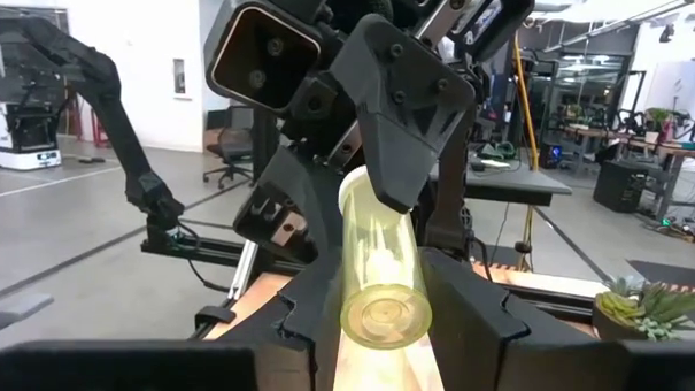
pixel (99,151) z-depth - 5.31 metres
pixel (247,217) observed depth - 0.21 metres
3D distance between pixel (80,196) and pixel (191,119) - 2.19 metres
